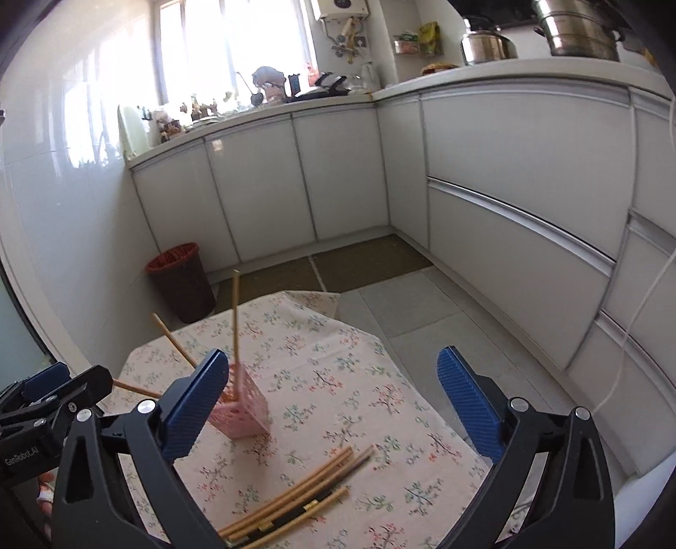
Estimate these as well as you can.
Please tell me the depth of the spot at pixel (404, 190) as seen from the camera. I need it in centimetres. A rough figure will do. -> approx. 108 cm
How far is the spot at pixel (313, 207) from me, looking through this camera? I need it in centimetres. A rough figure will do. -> approx. 121 cm
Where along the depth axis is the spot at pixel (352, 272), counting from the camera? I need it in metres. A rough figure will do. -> approx. 1.16 m
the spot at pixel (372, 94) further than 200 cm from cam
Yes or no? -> no
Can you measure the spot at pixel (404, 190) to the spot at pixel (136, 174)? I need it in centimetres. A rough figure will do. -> approx. 124 cm
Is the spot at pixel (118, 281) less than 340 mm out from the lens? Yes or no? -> no
